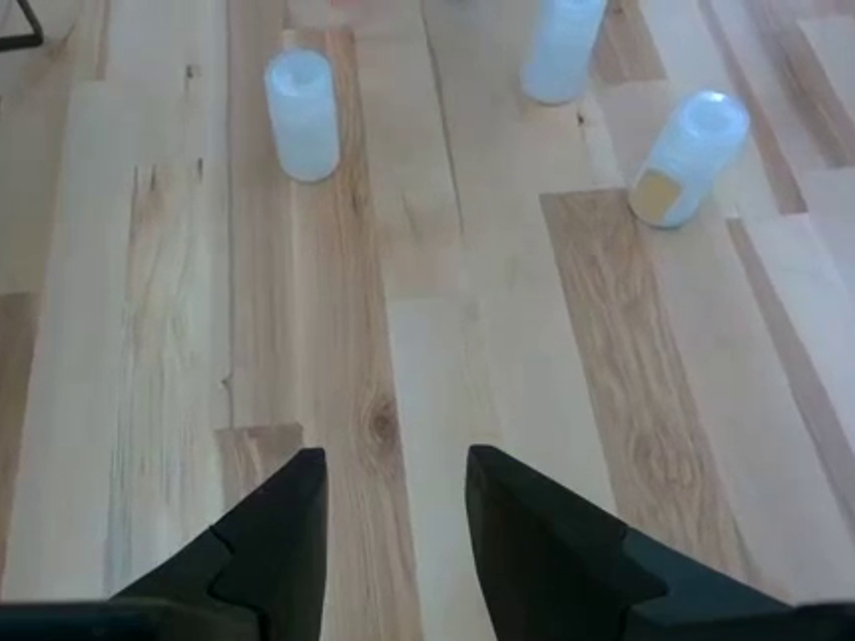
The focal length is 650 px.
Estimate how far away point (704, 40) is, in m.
0.384
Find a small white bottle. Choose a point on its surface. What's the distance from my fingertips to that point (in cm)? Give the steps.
Where the fingertips would meet: pixel (397, 479), depth: about 11.0 cm
Small white bottle: pixel (696, 150), depth: about 28.4 cm
Ahead = object depth - fingertip depth = 28.4 - 11.0 = 17.4 cm
Right of the fingertips: about 14.9 cm
Down from the fingertips: about -11.5 cm
Straight-line distance = sqrt(ahead^2 + right^2 + down^2) = sqrt(17.4^2 + 14.9^2 + (-11.5)^2) = 25.6 cm
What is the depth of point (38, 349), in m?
0.319
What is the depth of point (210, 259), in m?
0.336
